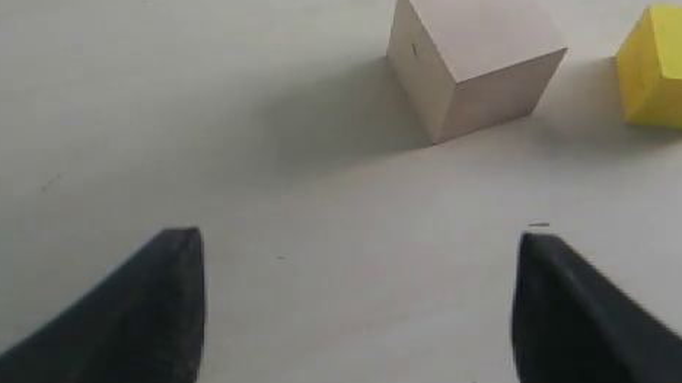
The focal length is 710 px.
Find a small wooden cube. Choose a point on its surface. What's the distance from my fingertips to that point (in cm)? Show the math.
Where the fingertips would meet: at (369, 284), depth ≈ 12.0 cm
Small wooden cube: at (477, 51), depth ≈ 42.6 cm
Forward = object depth − fingertip depth = 42.6 − 12.0 = 30.6 cm
Right of the fingertips ≈ 6.9 cm
Down from the fingertips ≈ -5.7 cm
Distance = √(forward² + right² + down²) = √(30.6² + 6.9² + (-5.7)²) = 31.9 cm
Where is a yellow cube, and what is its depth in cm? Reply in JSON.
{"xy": [681, 60], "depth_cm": 45.7}
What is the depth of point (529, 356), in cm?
11.1
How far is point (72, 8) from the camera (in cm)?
51.6
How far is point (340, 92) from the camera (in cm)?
49.5
